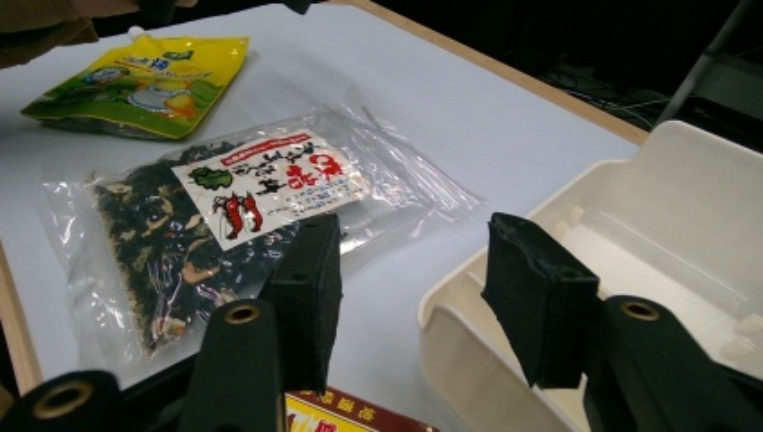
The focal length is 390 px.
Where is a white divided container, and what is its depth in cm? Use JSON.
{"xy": [655, 218], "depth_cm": 29.2}
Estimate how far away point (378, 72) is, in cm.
47.7
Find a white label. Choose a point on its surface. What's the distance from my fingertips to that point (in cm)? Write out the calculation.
Where the fingertips would meet: at (411, 238), depth ~ 11.2 cm
White label: at (285, 177), depth ~ 30.5 cm
Ahead = object depth - fingertip depth = 30.5 - 11.2 = 19.3 cm
Right of the fingertips ~ -8.3 cm
Down from the fingertips ~ -3.7 cm
Total distance = sqrt(ahead**2 + right**2 + down**2) = sqrt(19.3**2 + (-8.3)**2 + (-3.7)**2) = 21.3 cm
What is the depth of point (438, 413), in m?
0.213
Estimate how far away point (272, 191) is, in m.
0.292
